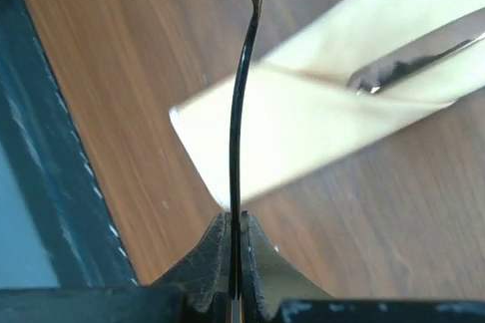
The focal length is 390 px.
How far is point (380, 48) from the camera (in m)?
0.249
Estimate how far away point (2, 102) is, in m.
0.418
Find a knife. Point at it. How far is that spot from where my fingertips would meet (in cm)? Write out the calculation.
Where the fingertips would meet: pixel (236, 222), depth: about 14.9 cm
Knife: pixel (453, 38), depth: about 22.9 cm
Ahead = object depth - fingertip depth = 22.9 - 14.9 = 8.0 cm
Right of the fingertips: about 12.7 cm
Down from the fingertips: about -9.8 cm
Distance = sqrt(ahead^2 + right^2 + down^2) = sqrt(8.0^2 + 12.7^2 + (-9.8)^2) = 17.9 cm
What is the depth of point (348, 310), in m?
0.033
